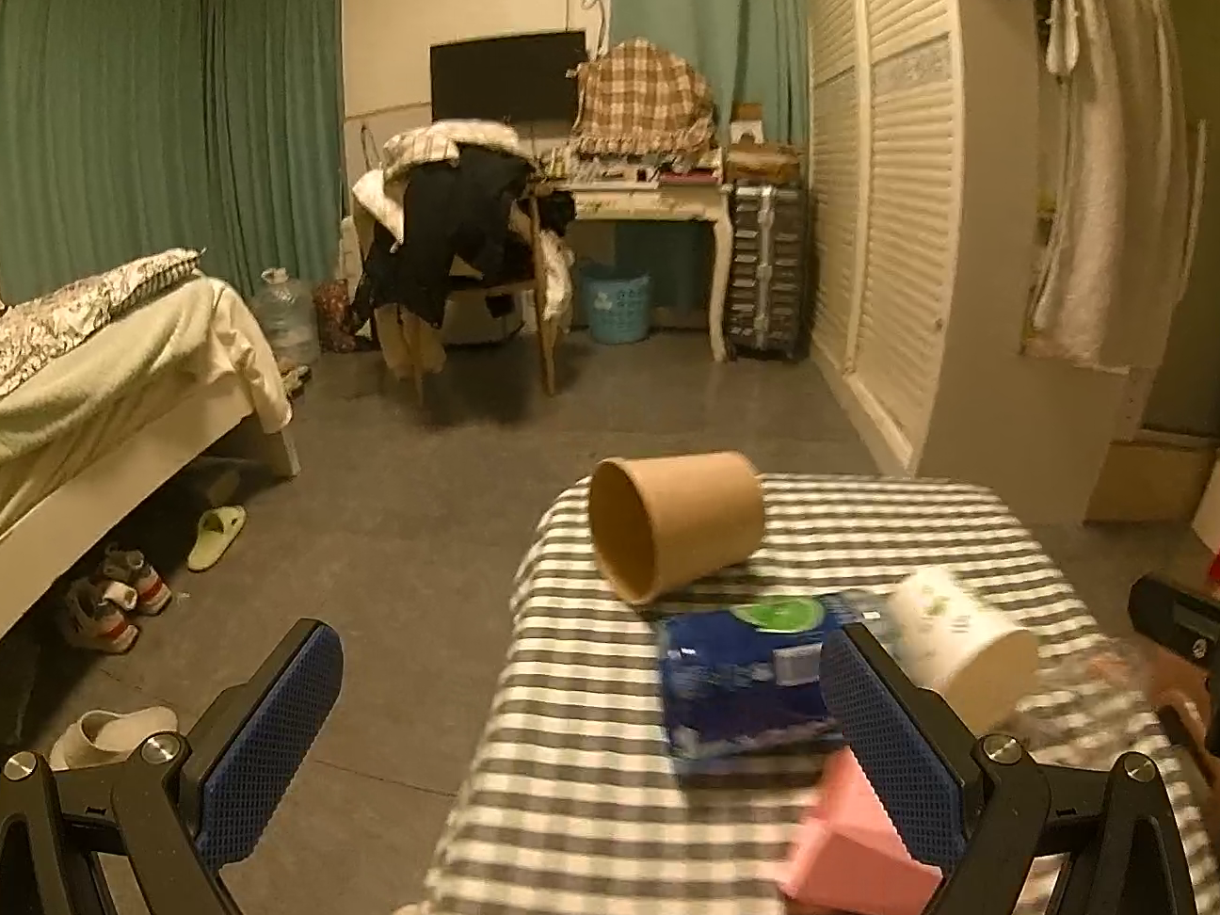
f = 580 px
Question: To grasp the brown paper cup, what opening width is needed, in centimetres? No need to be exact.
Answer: 8 centimetres

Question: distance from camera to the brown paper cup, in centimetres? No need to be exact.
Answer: 31 centimetres

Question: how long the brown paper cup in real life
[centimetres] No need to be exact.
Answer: 11 centimetres

